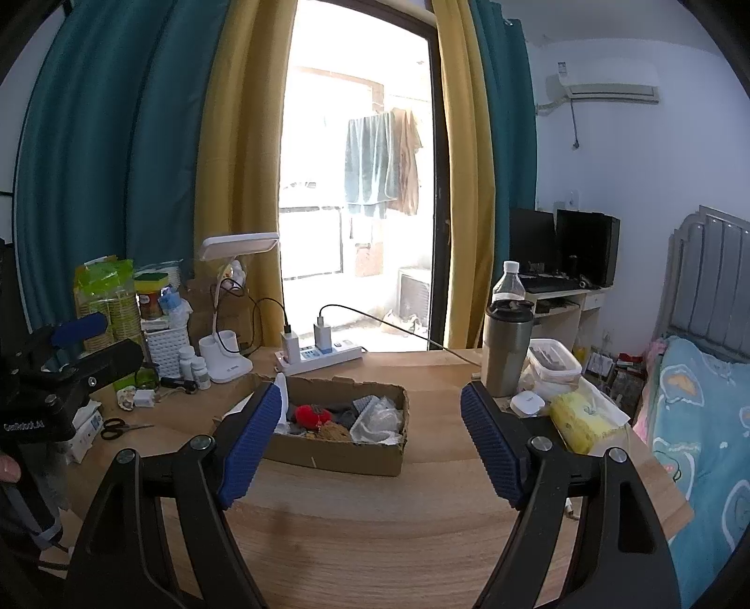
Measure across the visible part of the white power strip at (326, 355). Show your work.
Physical size ≈ 19.3 cm
Edge pixels: (276, 364), (362, 349)
Size in the image = √((362 − 276)² + (364 − 349)²) = 87 px
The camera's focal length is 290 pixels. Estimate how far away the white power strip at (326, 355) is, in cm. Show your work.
Distance = focal length × physical size ÷ size in the image = 290 × 19.3 ÷ 87 = 64.3 cm
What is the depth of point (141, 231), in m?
0.574
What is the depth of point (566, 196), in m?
1.612
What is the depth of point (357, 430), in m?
0.367
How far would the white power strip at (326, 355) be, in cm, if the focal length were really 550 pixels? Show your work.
Distance = focal length × physical size ÷ size in the image = 550 × 19.3 ÷ 87 = 122.0 cm
